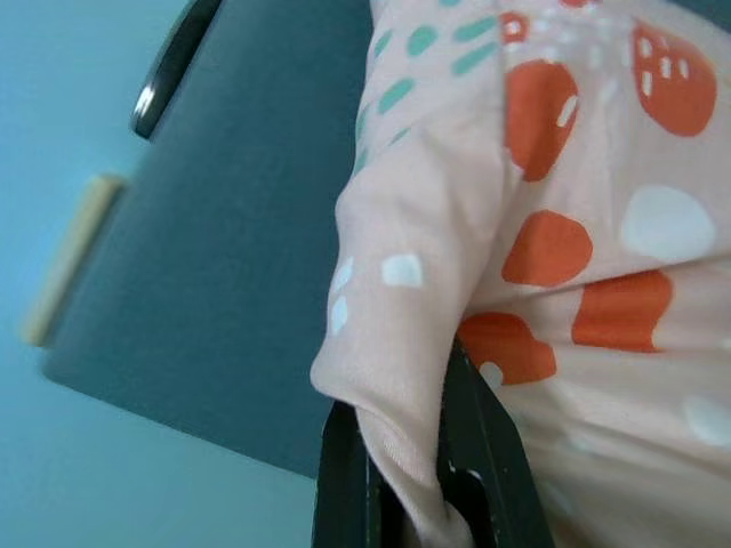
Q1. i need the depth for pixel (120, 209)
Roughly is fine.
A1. Its depth is about 12 in.

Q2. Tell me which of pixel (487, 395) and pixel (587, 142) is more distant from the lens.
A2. It's pixel (587, 142).

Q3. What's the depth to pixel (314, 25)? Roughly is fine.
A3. I'd estimate 13 in.

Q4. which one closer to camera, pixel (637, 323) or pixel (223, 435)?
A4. Closer: pixel (637, 323)

